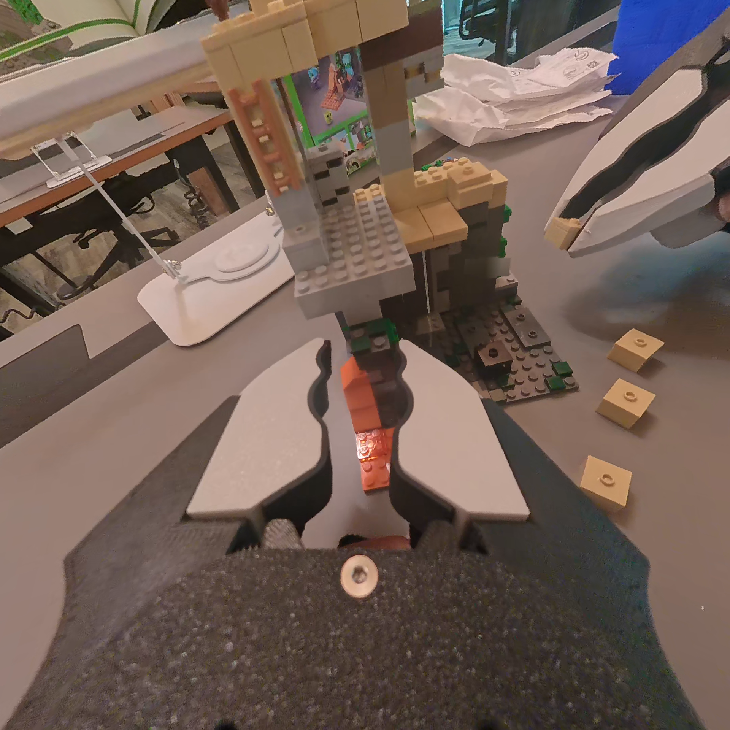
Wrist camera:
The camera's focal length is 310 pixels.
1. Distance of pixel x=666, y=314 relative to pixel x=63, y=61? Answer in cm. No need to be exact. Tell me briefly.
Looks like 40 centimeters.
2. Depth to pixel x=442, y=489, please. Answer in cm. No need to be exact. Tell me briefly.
7 centimeters from the camera.
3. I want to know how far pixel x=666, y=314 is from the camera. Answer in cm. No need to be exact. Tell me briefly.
Pixel x=666, y=314 sits about 19 centimeters away.
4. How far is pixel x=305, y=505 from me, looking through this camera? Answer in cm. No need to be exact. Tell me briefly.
7 centimeters from the camera.
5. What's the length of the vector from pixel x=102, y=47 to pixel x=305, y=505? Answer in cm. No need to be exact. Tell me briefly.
Just about 30 centimeters.
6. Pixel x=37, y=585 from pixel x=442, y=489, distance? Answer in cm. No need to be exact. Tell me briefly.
Roughly 25 centimeters in a straight line.
